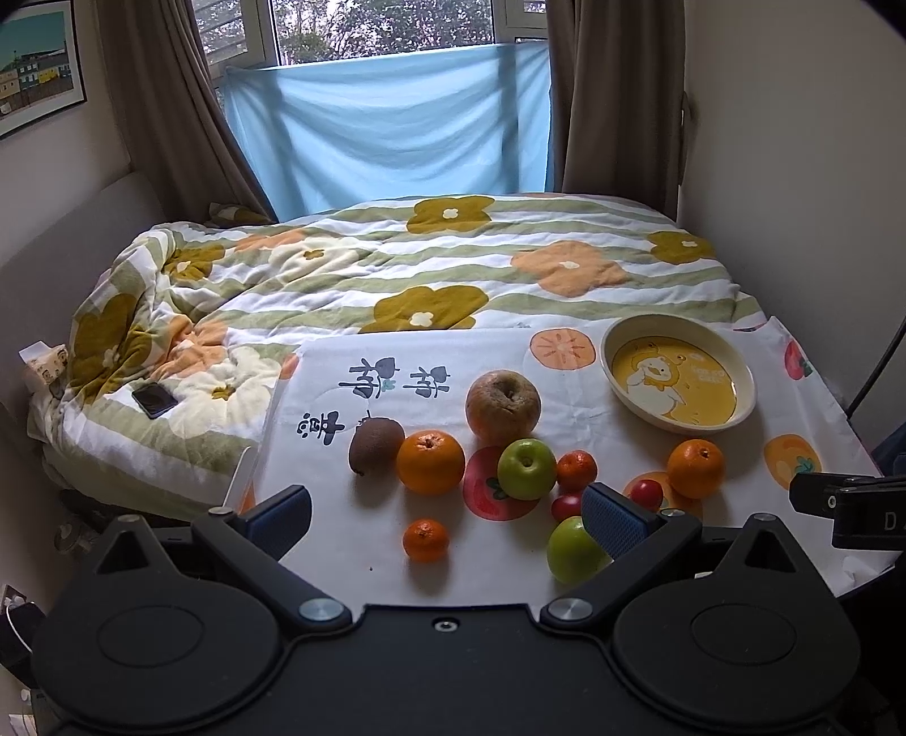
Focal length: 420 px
Side to side, the width of the small orange mandarin is about 4 centimetres.
As the crow flies, the green apple located at x=575, y=552 to the bed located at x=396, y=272 is 92 centimetres.
In terms of distance to the camera, between the small orange mandarin and the bed the larger belongs to the bed.
